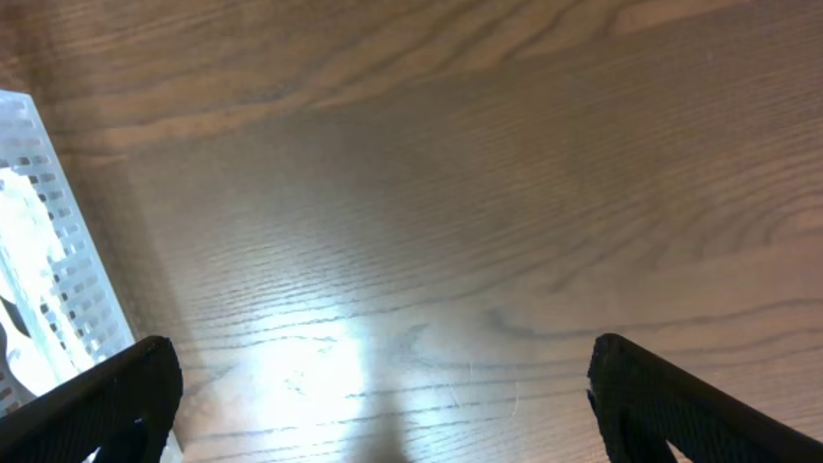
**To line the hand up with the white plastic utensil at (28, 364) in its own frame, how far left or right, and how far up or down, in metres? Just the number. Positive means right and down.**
-0.277, 0.200

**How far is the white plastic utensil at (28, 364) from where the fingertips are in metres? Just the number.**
0.400

